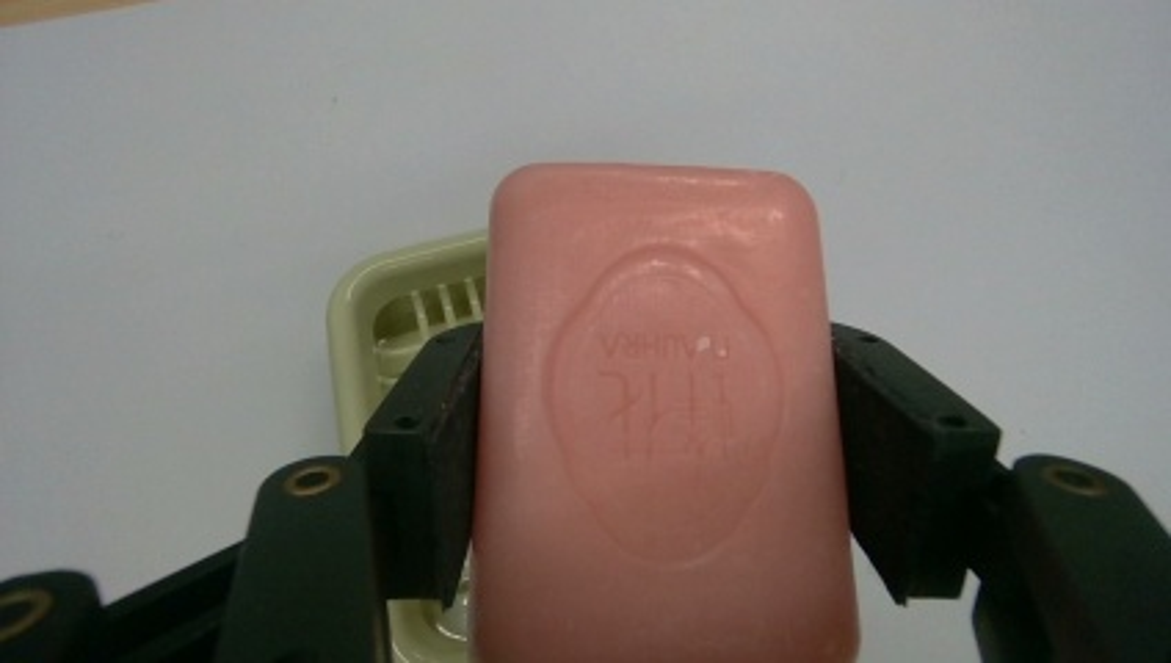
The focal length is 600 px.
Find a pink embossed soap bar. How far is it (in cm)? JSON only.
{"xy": [661, 540], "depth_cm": 6.8}
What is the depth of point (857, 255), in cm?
22.4
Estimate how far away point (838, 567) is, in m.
0.071
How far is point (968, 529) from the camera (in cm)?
6.7
